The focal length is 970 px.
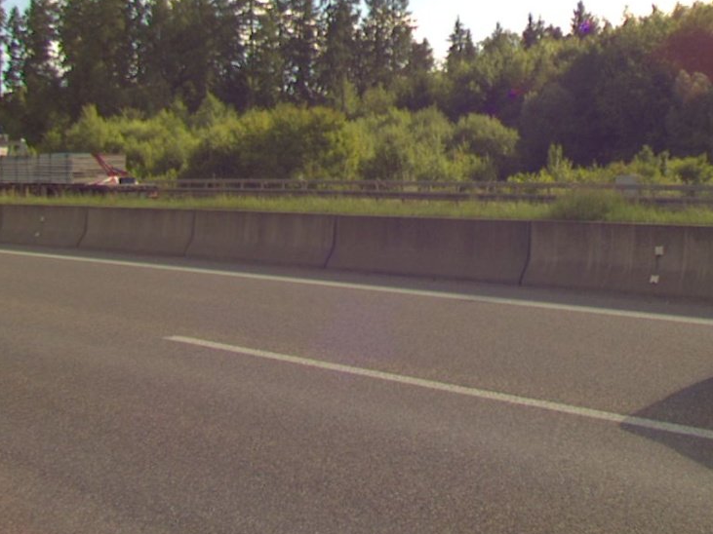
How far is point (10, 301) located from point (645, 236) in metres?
7.46

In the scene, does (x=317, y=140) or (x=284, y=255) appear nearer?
(x=284, y=255)

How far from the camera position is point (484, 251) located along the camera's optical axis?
12.6m

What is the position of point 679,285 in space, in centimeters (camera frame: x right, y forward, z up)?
(221, 659, -12)

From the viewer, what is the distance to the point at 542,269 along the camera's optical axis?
11.9 metres

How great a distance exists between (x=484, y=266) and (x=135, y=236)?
8082 millimetres

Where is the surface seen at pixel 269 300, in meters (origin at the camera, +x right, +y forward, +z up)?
(-0.99, 11.53, -0.36)

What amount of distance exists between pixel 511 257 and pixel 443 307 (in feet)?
7.28

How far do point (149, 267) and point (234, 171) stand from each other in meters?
35.5

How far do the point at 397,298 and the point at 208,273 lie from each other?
14.2ft

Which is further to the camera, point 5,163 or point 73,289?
point 5,163

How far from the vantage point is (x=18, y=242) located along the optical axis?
21100 millimetres

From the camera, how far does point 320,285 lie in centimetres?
1293

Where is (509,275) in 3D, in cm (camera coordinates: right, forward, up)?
(193, 1221, -10)

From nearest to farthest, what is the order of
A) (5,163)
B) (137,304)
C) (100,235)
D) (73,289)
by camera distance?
(137,304) < (73,289) < (100,235) < (5,163)

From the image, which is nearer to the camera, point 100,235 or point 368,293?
point 368,293

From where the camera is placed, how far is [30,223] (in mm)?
21069

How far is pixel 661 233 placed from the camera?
10875mm

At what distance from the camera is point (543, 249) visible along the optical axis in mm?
11975

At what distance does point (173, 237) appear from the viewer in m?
17.5

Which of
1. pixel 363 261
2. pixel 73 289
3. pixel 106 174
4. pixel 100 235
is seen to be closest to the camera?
pixel 73 289

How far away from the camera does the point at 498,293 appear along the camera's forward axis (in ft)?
38.1

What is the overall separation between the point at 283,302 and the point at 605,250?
3.80 metres
